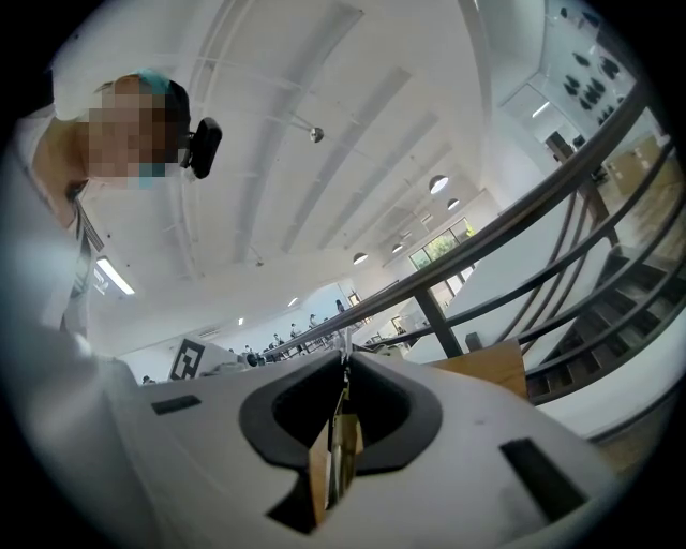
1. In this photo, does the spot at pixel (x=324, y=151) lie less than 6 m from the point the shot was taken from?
yes
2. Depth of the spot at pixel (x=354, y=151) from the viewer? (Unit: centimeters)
about 319 cm
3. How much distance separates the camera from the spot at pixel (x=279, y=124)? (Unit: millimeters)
about 1953 mm
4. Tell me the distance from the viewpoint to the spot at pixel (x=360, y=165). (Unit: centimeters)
about 372 cm
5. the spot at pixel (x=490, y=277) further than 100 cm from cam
yes
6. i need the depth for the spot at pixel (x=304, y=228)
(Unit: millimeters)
about 4989 mm
